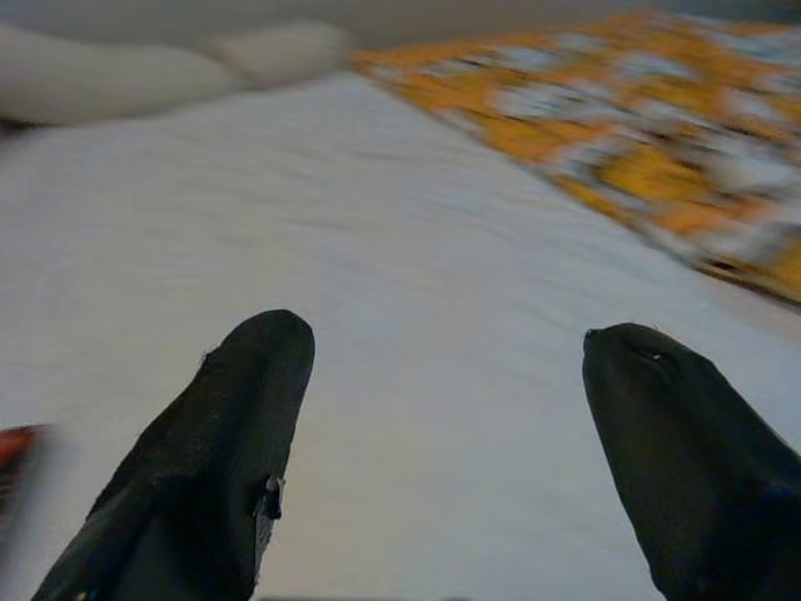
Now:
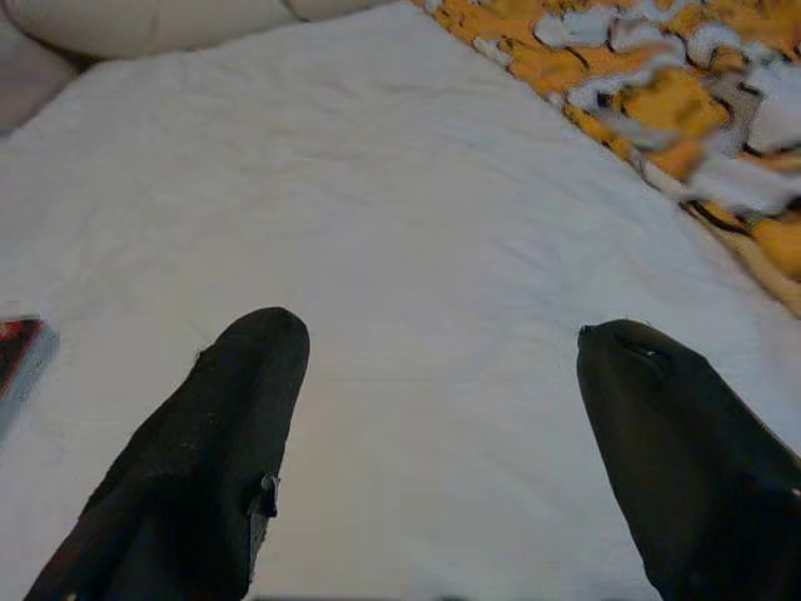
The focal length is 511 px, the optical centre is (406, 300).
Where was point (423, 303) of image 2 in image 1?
[470, 374]
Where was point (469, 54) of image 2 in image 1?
[436, 124]
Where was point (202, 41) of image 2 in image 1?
[150, 109]
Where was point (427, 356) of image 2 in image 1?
[491, 430]
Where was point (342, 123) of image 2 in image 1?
[327, 191]
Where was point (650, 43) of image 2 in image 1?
[607, 117]
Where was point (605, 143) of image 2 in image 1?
[593, 207]
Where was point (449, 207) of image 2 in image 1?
[465, 273]
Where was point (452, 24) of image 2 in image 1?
[412, 95]
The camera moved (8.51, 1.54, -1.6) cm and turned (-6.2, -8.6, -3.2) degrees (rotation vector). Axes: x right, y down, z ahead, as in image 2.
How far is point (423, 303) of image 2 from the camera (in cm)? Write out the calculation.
Same point in image 1: (470, 374)
Lens distortion: small
Corrected for the turn = (470, 374) rotated by (6.2, 8.6, 3.2) degrees = (546, 325)
Disparity in x = 546 - 423 = 123 px
Pixels from centre = 546 - 406 = 140 px
Depth = (focal length × move right - pixels from centre × move ahead) / disparity = (511 × 8.51 - 140 × (-1.6)) / 123 = (4348.61 - (-224)) / 123 = 4572.61 / 123 = 37.2 cm
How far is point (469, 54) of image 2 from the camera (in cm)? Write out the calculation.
Same point in image 1: (436, 124)
Lens distortion: small
Corrected for the turn = (436, 124) rotated by (6.2, 8.6, 3.2) degrees = (530, 59)
Disparity in x = 530 - 469 = 61 px
Pixels from centre = 530 - 406 = 124 px
Depth = (focal length × move right - pixels from centre × move ahead) / disparity = (511 × 8.51 - 124 × (-1.6)) / 61 = (4348.61 - (-198.4)) / 61 = 4547.01 / 61 = 74.5 cm
